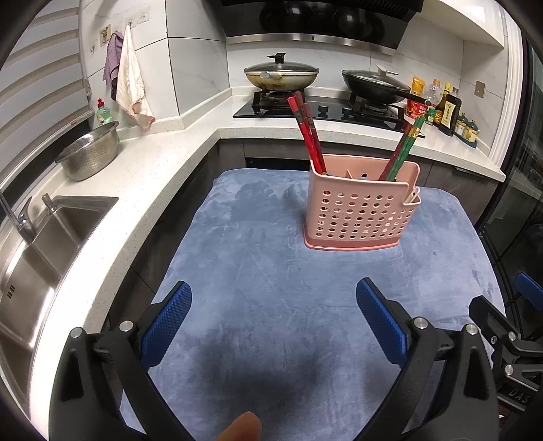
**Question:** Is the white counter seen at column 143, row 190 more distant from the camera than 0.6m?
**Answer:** Nope

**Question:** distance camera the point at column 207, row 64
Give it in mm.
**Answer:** 712mm

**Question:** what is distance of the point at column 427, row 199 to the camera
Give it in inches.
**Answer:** 17.0in

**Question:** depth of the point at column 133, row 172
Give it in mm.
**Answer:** 454mm

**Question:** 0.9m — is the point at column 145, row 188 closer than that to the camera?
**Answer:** Yep

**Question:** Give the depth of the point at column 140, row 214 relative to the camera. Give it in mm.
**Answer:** 334mm

